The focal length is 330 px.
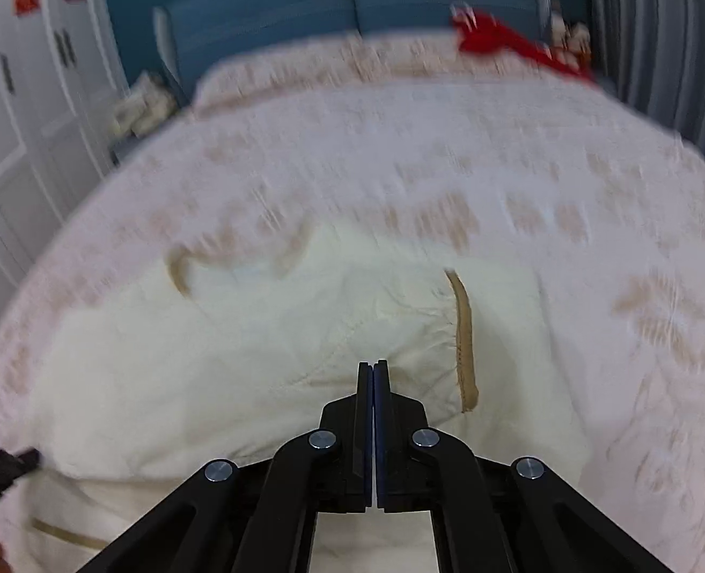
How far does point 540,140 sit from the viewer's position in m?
0.528

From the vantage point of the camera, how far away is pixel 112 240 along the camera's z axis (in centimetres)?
51.4

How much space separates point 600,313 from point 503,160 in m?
0.322

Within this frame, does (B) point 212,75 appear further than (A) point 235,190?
Yes

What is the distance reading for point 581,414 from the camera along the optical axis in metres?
0.192

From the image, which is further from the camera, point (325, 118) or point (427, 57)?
point (427, 57)

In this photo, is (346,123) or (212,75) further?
(212,75)

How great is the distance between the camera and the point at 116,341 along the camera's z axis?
0.946 feet

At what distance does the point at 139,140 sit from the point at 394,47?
1.339 m

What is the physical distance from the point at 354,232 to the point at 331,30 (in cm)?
139.6

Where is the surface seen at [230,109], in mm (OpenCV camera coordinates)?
(-465, -660, 1061)

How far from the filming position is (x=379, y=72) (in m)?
1.001

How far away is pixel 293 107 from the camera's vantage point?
2.869 feet

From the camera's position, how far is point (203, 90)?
106.1 centimetres

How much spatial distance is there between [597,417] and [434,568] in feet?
0.532

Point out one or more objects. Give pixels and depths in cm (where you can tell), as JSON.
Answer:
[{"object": "tan cuff band", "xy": [461, 338]}, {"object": "jacket", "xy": [264, 360], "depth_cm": 24.7}, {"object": "blue headboard", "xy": [350, 0]}]

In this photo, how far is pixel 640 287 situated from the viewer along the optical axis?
0.257m

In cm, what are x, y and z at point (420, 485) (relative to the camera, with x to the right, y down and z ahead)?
(1.5, 4.6, 6.6)
